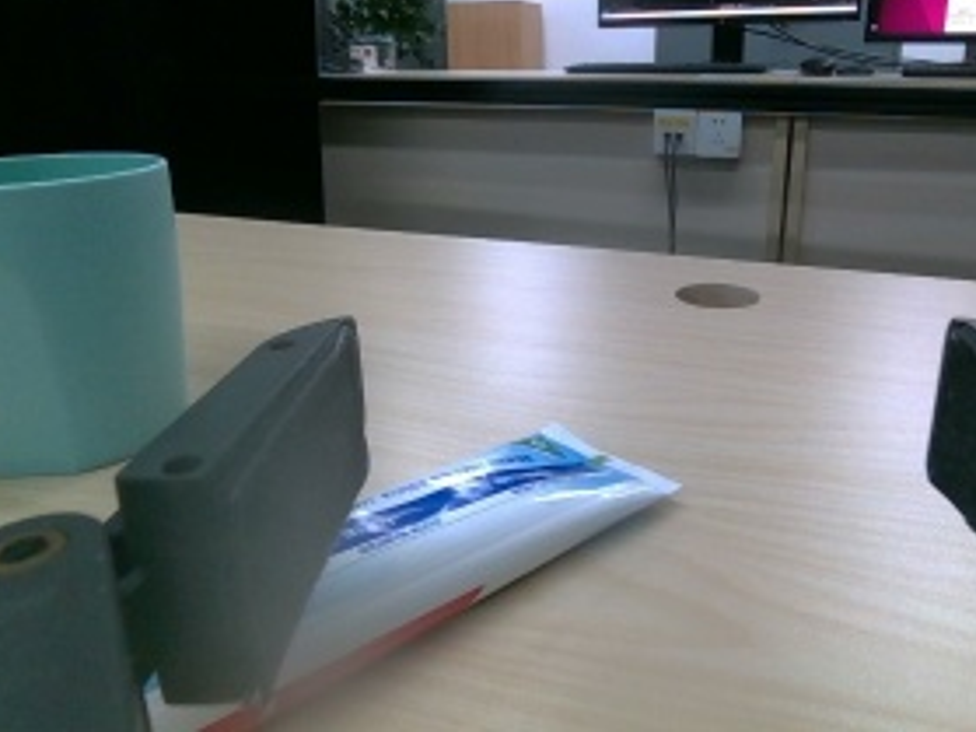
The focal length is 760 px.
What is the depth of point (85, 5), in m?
1.112
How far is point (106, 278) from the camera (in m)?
0.242
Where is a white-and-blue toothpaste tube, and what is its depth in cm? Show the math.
Pixel: (442, 537)
Edges: (411, 485), (472, 600)
Apparent size = √((472 - 411)² + (600 - 485)²) = 130 px
Physical size ≈ 3.5 cm
Distance from the camera = focal length · physical size / apparent size = 760 · 3.5 / 130 = 20.5 cm
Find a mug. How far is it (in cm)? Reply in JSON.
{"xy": [26, 243], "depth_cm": 22.6}
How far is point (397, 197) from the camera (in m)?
1.701
